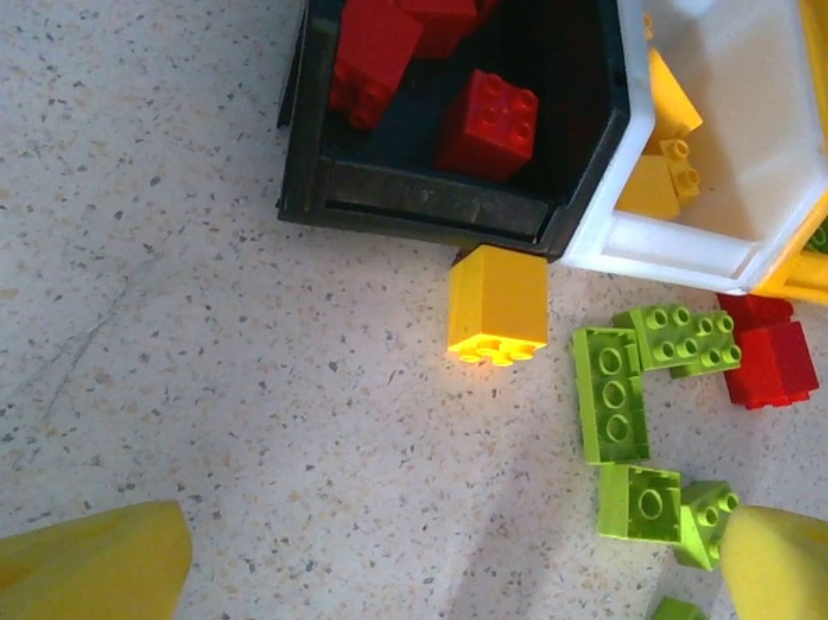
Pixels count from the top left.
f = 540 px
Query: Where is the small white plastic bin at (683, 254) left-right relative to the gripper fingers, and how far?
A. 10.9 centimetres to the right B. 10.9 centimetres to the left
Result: A
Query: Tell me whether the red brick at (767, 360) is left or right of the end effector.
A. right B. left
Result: A
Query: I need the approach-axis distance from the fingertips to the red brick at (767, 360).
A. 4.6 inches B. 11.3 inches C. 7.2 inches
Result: C
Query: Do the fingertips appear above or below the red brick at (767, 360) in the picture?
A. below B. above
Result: A
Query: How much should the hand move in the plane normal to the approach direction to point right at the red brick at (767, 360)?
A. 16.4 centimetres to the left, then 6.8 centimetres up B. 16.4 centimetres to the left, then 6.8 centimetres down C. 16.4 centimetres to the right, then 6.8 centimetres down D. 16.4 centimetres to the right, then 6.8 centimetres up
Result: C
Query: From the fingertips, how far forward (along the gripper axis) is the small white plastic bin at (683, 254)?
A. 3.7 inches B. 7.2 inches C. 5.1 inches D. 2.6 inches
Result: B
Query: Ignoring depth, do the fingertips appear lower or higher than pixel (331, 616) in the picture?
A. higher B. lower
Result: A
